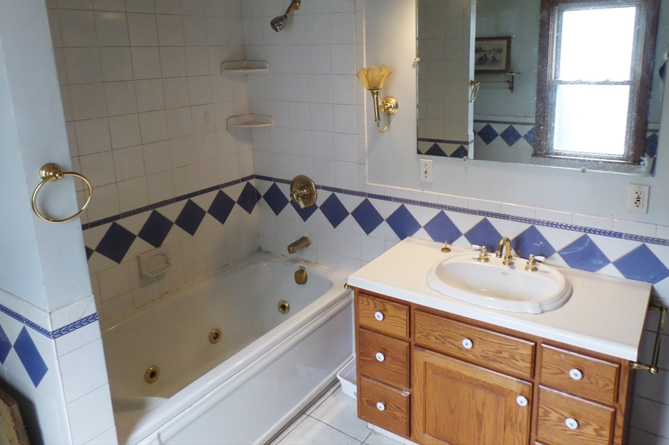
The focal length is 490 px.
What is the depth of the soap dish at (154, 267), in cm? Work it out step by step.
Endpoints: (138, 265), (171, 265)
Actual span ~ 17.0 cm
Span in pixels = 171 - 138 = 33 px
Depth = focal length * actual span / span in pixels = 490 * 17.0 / 33 = 252.4 cm
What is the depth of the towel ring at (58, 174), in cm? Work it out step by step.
Endpoints: (32, 193), (93, 193)
Actual span ~ 16.1 cm
Span in pixels = 93 - 32 = 61 px
Depth = focal length * actual span / span in pixels = 490 * 16.1 / 61 = 129.3 cm
